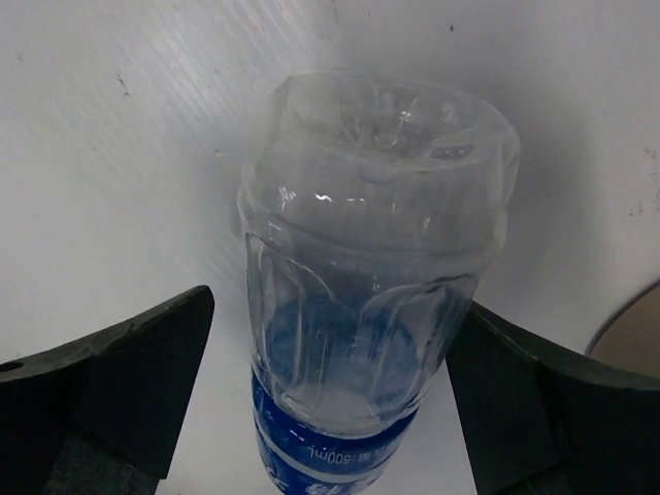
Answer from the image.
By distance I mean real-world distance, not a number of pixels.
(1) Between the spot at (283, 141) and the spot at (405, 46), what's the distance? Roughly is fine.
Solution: 50 mm
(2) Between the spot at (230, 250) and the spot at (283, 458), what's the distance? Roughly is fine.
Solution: 82 mm
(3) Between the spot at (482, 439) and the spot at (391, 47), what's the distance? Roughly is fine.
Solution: 113 mm
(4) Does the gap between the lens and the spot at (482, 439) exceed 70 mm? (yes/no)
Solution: yes
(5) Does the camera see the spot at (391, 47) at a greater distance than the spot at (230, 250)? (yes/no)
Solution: no
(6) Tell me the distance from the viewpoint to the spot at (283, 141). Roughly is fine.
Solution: 139 mm
